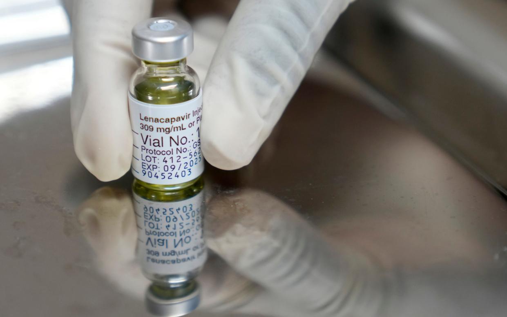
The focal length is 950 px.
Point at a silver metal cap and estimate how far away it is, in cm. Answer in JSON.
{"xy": [162, 39], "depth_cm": 19.9}
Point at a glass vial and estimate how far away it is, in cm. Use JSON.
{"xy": [164, 107], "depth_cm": 20.5}
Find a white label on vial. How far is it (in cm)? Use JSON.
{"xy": [166, 141], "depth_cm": 20.8}
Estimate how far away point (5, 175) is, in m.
0.23
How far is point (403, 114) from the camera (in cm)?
26.0
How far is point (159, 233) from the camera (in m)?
0.21
